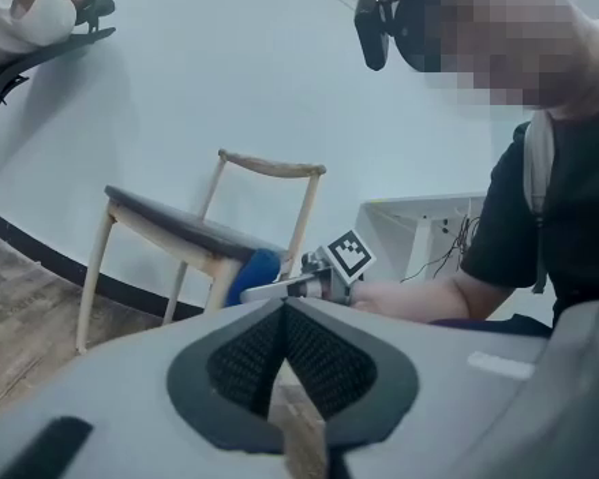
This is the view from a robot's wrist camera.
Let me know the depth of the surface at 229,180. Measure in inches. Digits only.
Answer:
29.3
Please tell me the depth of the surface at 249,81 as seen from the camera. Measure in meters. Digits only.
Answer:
0.718
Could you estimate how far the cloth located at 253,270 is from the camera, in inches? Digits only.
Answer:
10.7
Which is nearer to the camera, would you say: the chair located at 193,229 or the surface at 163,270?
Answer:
chair located at 193,229
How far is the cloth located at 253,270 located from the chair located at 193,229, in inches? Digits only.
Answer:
3.8
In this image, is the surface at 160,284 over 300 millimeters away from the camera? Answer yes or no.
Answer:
yes
